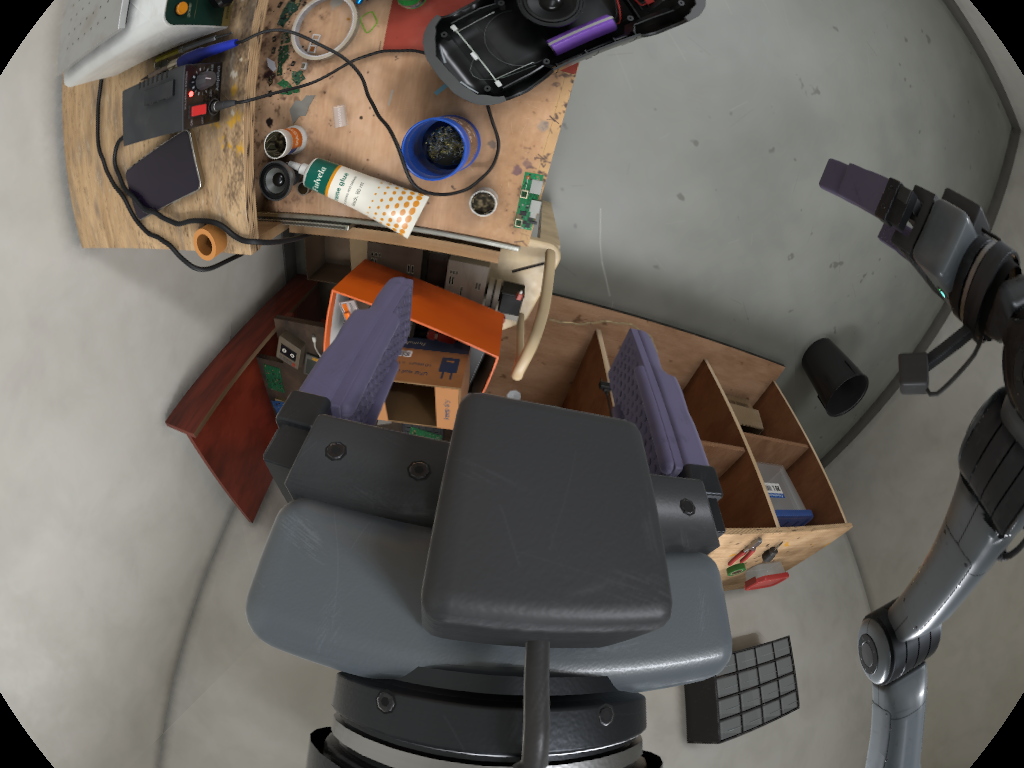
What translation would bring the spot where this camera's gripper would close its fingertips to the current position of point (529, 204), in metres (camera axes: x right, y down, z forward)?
(0.015, -0.160, 0.182)

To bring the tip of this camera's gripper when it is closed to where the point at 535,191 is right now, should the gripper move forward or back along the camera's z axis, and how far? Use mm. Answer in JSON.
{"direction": "forward", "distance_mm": 171}

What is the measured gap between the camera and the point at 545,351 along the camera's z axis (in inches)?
50.56

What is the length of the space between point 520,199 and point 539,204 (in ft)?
0.068

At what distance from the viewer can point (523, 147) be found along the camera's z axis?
29.9cm

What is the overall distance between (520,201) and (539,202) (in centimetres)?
2.0

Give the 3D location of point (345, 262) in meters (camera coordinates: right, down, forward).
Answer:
(-0.566, -0.413, 1.088)

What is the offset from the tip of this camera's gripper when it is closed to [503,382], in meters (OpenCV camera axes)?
(-0.036, 0.019, 1.238)

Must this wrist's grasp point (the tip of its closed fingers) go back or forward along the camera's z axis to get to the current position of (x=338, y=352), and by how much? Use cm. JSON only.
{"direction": "back", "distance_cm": 5.6}

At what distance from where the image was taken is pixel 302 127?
27.4cm

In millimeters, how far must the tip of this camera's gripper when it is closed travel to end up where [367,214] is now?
285

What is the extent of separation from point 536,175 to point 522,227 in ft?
0.193

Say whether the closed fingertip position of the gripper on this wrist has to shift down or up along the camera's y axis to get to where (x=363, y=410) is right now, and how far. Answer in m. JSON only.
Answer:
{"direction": "down", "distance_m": 0.033}

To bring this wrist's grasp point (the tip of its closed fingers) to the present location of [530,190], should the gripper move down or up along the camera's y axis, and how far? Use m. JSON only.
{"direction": "up", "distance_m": 0.170}

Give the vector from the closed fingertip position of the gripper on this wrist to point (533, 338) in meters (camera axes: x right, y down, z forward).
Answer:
(0.031, -0.047, 0.407)

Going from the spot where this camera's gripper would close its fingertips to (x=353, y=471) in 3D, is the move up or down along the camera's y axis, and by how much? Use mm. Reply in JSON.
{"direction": "down", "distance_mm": 41}

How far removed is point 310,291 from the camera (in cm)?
106.0

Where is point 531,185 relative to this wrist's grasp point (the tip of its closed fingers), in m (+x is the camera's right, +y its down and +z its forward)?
(0.017, -0.174, 0.167)

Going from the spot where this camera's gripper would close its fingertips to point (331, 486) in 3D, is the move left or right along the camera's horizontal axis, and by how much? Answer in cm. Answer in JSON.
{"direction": "left", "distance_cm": 3.7}

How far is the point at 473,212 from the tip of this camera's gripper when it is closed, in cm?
23.3
